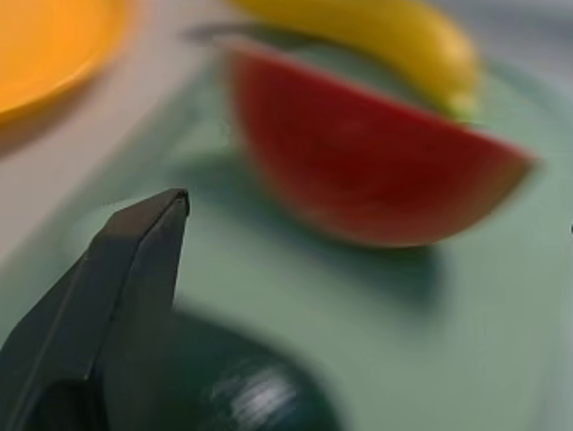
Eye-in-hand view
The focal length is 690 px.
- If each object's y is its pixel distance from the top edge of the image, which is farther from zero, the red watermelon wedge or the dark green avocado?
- the dark green avocado
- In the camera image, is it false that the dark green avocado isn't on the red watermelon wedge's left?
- yes
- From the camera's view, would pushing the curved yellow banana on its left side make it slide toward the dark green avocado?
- no
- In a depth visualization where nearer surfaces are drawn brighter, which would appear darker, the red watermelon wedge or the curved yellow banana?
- the curved yellow banana
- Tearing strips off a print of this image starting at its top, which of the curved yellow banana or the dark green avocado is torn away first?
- the curved yellow banana
